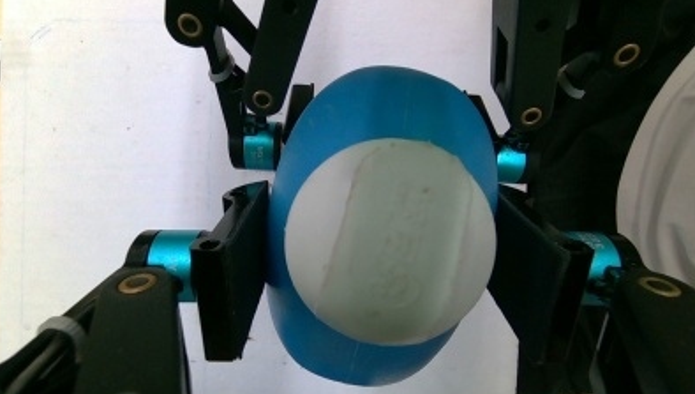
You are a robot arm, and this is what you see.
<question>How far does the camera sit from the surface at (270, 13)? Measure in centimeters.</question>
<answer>I'd estimate 8.8 cm.</answer>
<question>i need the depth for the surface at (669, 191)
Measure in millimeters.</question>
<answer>Close to 303 mm.</answer>
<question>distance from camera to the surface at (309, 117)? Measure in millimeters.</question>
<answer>That's 86 mm.</answer>
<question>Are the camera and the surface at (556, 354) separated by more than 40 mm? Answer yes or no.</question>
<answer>yes</answer>
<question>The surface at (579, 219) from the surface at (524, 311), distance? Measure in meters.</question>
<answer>They're about 0.320 m apart.</answer>
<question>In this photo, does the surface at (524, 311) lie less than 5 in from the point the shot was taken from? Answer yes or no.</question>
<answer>yes</answer>
